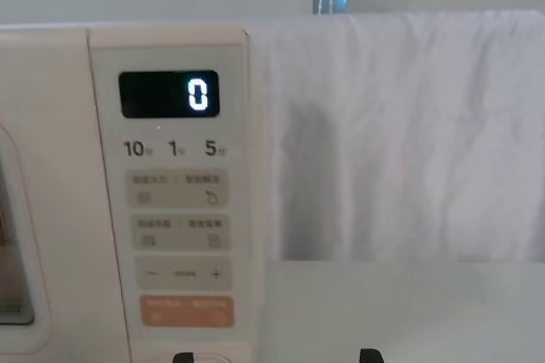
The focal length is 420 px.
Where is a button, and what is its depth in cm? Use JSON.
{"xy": [158, 273], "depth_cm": 25.2}
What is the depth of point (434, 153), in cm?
56.5
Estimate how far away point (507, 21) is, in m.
0.510
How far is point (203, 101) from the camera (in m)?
0.217
